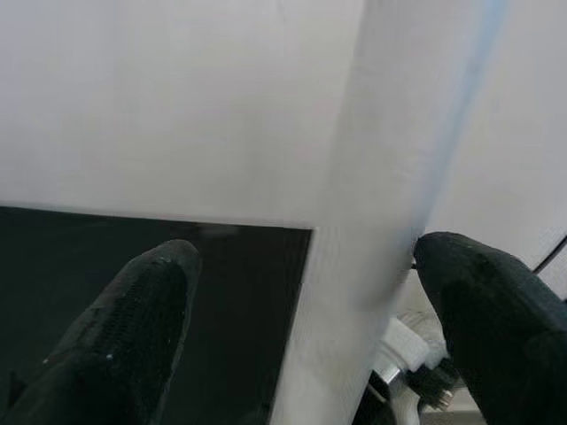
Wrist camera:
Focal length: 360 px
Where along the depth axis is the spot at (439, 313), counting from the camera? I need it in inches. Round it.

Looks like 3 in.

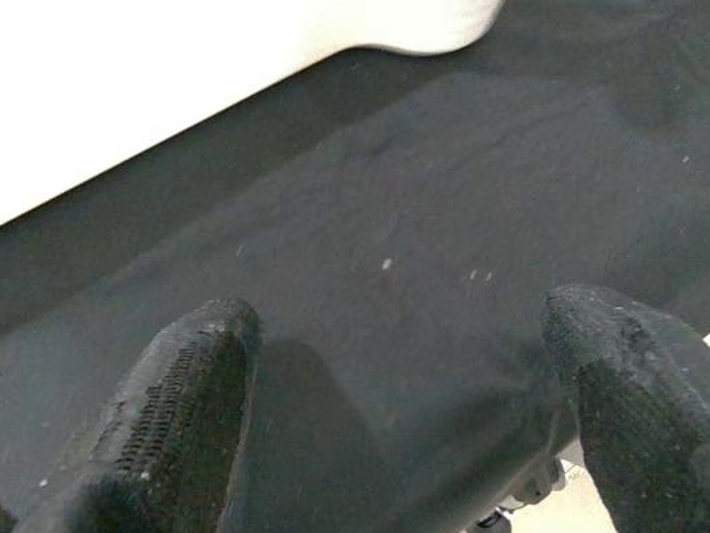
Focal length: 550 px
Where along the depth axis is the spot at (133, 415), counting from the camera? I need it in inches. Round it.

Looks like 3 in.

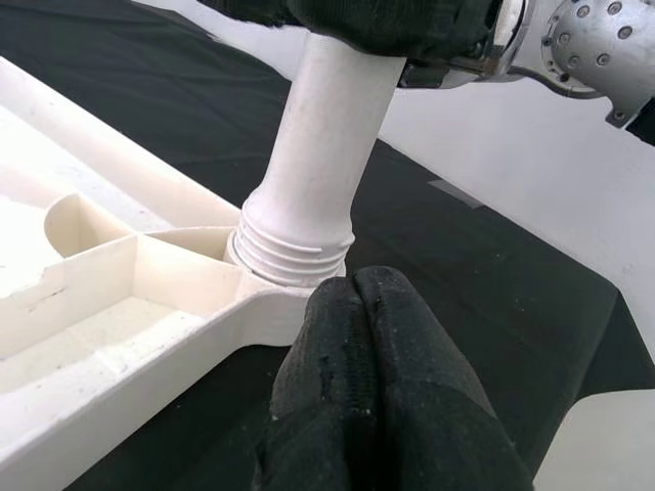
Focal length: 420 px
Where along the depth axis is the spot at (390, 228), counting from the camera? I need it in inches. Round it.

Looks like 17 in.

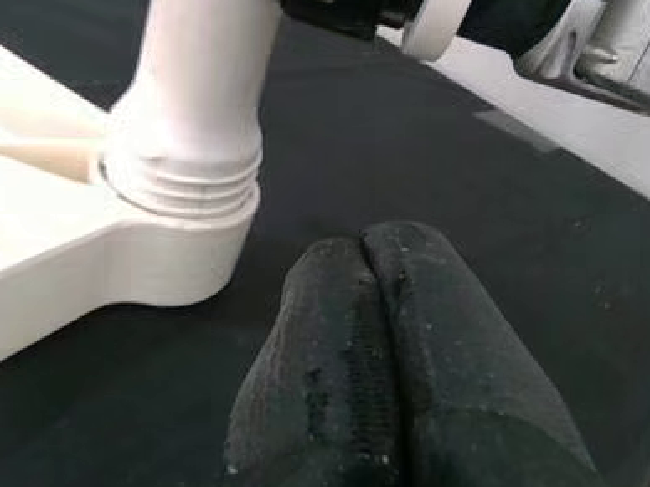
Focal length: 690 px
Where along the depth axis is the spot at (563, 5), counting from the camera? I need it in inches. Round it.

Looks like 6 in.

